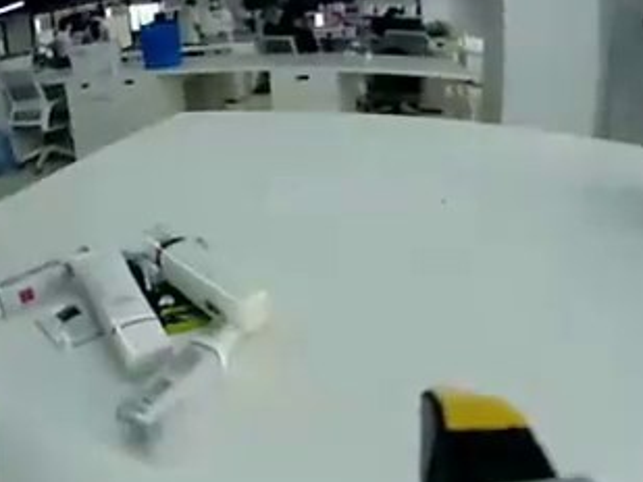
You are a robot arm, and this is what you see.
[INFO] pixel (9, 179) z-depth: 282cm
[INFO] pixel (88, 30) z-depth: 431cm
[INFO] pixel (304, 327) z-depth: 37cm
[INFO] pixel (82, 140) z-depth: 276cm
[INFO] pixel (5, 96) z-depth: 282cm
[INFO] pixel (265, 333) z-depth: 36cm
